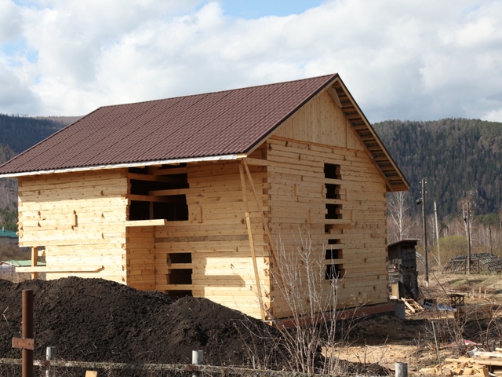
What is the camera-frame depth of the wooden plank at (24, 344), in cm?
884.4
